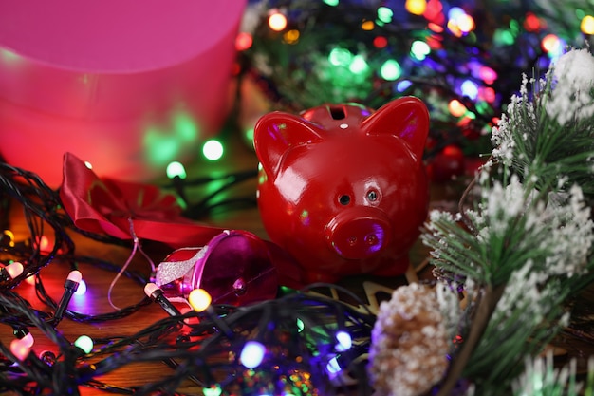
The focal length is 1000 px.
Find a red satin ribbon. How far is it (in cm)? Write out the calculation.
Position in the image: (126, 208)
Opposite edges: (62, 183), (210, 238)
Apparent size = sqrt((210 - 62)^2 + (238 - 183)^2) = 158 px
Real size: about 8.3 cm
Distance = focal length * real size / apparent size = 1000 * 8.3 / 158 = 52.5 cm
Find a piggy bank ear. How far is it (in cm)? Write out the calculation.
Position in the image: (401, 122)
Opposite edges: (372, 114), (428, 130)
Apparent size = sqrt((428 - 372)^2 + (130 - 114)^2) = 58 px
Real size: about 2.9 cm
Distance = focal length * real size / apparent size = 1000 * 2.9 / 58 = 50.0 cm
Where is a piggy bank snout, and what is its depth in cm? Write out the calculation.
Position in the image: (358, 233)
Opposite edges: (325, 238), (390, 227)
Apparent size = sqrt((390 - 325)^2 + (238 - 227)^2) = 66 px
Real size: about 3.1 cm
Distance = focal length * real size / apparent size = 1000 * 3.1 / 66 = 47.0 cm
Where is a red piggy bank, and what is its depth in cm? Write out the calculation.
Position in the image: (343, 186)
Opposite edges: (323, 281), (362, 106)
Apparent size = sqrt((362 - 323)^2 + (281 - 106)^2) = 179 px
Real size: about 8.8 cm
Distance = focal length * real size / apparent size = 1000 * 8.8 / 179 = 49.2 cm
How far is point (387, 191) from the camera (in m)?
0.485
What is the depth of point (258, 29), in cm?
65.8
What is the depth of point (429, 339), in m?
0.395
